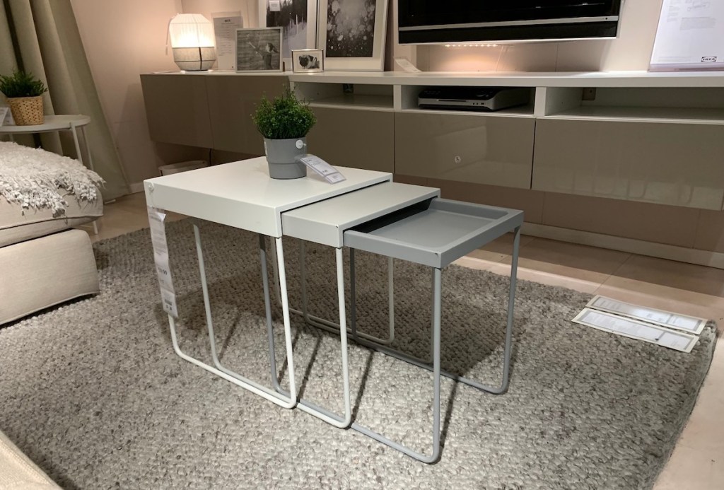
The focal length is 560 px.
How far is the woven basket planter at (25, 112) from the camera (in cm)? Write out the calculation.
Opposite edges: (8, 106), (43, 106)
Actual size ≈ 17.3 cm
Apparent size = 43 − 8 = 35 px
Distance from the camera = focal length × actual size ÷ apparent size = 560 × 17.3 ÷ 35 = 276.8 cm
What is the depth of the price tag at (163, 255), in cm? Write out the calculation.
Opposite edges: (156, 209), (170, 315)
Actual size ≈ 30.9 cm
Apparent size = √((170 − 156)² + (315 − 209)²) = 107 px
Distance from the camera = focal length × actual size ÷ apparent size = 560 × 30.9 ÷ 107 = 161.7 cm
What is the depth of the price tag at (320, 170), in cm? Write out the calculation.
Opposite edges: (303, 156), (341, 181)
Actual size ≈ 12.5 cm
Apparent size = √((341 − 303)² + (181 − 156)²) = 45 px
Distance from the camera = focal length × actual size ÷ apparent size = 560 × 12.5 ÷ 45 = 155.6 cm
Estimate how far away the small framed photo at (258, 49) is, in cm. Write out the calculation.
Opposite edges: (235, 49), (281, 49)
Actual size ≈ 26.6 cm
Apparent size = 281 − 235 = 46 px
Distance from the camera = focal length × actual size ÷ apparent size = 560 × 26.6 ÷ 46 = 323.8 cm
